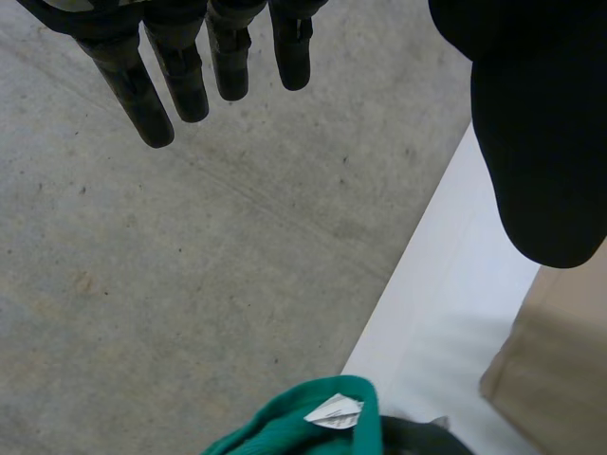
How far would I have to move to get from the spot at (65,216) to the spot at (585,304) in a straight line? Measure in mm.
It comes to 632 millimeters.

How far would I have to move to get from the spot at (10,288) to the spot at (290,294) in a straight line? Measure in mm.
It comes to 406 millimeters.

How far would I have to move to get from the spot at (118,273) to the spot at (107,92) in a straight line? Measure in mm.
It comes to 289 millimeters.

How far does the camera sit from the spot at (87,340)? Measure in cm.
54.0 centimeters, roughly.

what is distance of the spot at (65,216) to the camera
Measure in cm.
55.5 centimeters from the camera.

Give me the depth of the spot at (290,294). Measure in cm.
It's 59.9 centimeters away.

